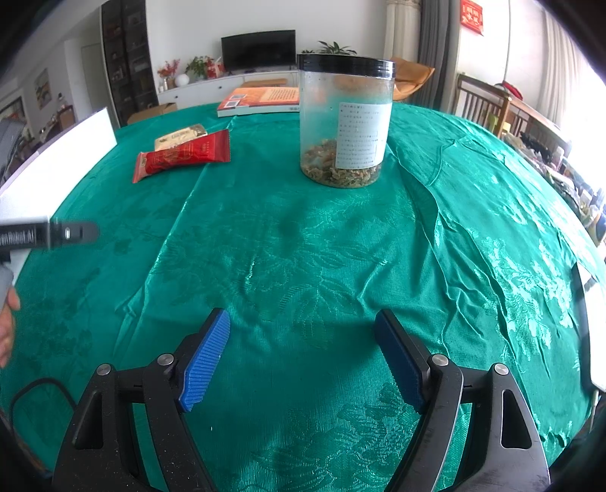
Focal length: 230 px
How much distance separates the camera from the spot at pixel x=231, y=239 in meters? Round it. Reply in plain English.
Close to 0.16 m.
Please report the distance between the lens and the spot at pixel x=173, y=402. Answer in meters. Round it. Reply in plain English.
Approximately 0.05 m.
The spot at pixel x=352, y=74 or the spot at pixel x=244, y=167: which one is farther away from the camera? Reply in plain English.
My answer is the spot at pixel x=244, y=167.
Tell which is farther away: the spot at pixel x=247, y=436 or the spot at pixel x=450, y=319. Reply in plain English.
The spot at pixel x=450, y=319 is further.
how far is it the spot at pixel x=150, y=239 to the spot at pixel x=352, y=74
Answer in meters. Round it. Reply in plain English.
roughly 0.20 m
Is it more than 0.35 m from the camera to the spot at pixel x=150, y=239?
No
